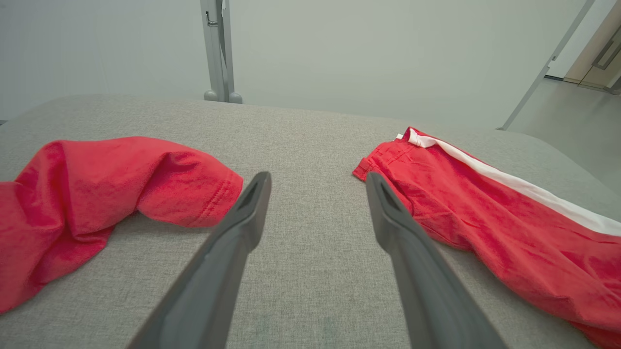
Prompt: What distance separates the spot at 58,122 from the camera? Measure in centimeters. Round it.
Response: About 30 cm

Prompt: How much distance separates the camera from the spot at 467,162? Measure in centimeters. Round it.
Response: About 28 cm

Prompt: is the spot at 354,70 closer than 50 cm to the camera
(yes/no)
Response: No

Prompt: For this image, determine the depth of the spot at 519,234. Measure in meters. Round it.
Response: About 0.21 m

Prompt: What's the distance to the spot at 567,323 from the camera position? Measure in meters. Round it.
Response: About 0.19 m

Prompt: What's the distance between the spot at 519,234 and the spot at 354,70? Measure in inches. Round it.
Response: About 22 in

